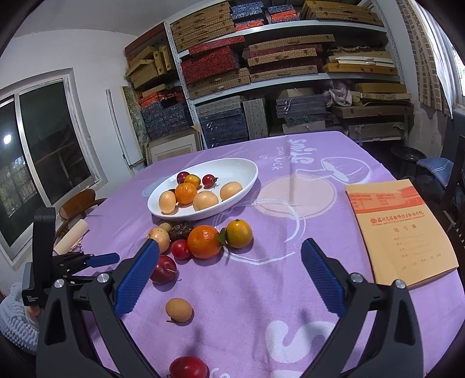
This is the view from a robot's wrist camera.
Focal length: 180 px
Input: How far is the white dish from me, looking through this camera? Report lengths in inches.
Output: The estimated depth of the white dish from the camera is 17.2in.
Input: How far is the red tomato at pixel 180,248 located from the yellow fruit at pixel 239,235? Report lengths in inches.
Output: As the crow flies, the red tomato at pixel 180,248 to the yellow fruit at pixel 239,235 is 3.4in.
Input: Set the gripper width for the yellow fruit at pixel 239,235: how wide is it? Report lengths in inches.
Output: From the image, the width of the yellow fruit at pixel 239,235 is estimated at 1.4in.
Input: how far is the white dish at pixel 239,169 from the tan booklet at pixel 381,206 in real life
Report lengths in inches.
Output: distance from the tan booklet at pixel 381,206 to the white dish at pixel 239,169 is roughly 12.8in
